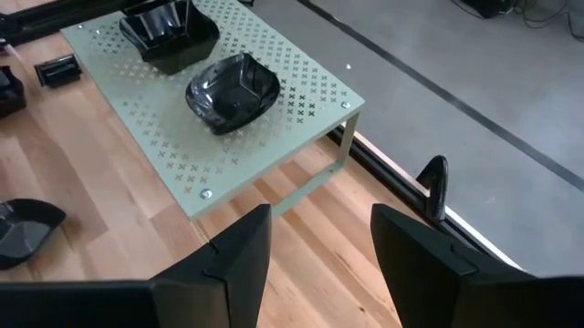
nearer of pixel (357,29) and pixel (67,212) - Pixel (67,212).
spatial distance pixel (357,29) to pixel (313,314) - 216 cm.
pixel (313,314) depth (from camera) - 33 cm.
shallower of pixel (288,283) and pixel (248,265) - Pixel (248,265).
